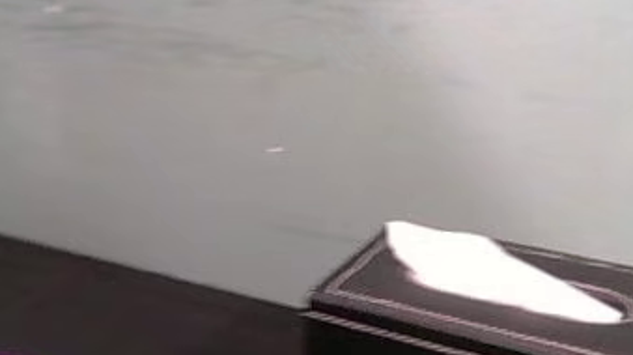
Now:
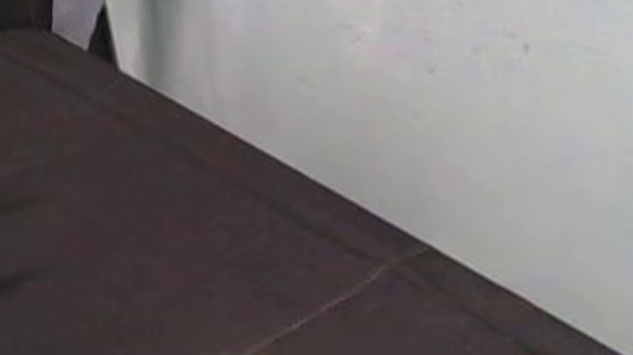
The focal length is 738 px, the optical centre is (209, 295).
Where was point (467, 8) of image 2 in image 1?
[112, 109]
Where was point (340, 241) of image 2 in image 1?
[30, 266]
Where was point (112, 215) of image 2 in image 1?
out of view
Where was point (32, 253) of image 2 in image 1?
out of view
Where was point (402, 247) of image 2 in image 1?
[78, 261]
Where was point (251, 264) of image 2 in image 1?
out of view
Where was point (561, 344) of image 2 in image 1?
[192, 293]
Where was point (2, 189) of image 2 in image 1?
out of view
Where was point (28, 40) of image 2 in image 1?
out of view
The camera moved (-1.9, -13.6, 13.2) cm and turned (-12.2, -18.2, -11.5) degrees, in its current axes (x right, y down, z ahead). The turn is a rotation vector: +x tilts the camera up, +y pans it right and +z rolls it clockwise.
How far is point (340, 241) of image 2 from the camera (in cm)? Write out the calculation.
Same point in image 1: (30, 266)
Lens distortion: small
Corrected for the turn = (30, 266) rotated by (12.2, 18.2, 11.5) degrees = (291, 95)
Parallax in y = 95 − 241 = -146 px
Pixels from centre = 95 − 295 = -200 px
Depth = (focal length × move down − pixels from centre × move ahead) ÷ parallax = (738 × (-13.6) − (-200) × 13.2) ÷ (-146) = (-10036.8 − (-2640)) ÷ (-146) = -7396.8 ÷ (-146) = 50.7 cm
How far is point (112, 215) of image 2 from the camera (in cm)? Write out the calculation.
Same point in image 1: out of view, so can't triangulate
Depth by eye ≈ 53.2 cm
